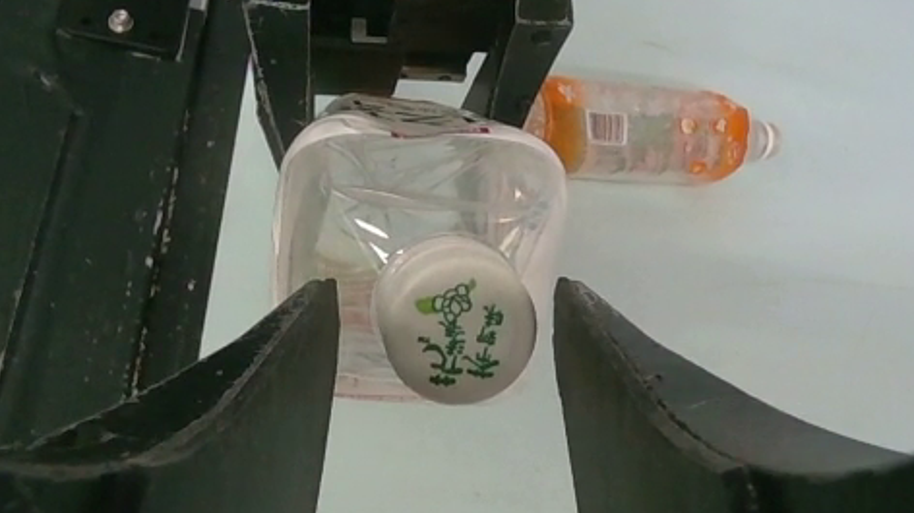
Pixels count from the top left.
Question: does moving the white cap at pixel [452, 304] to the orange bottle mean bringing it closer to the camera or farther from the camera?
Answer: farther

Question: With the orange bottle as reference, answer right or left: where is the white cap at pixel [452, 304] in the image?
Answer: left

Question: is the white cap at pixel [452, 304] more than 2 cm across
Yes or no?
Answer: yes

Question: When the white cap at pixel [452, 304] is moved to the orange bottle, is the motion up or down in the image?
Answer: up

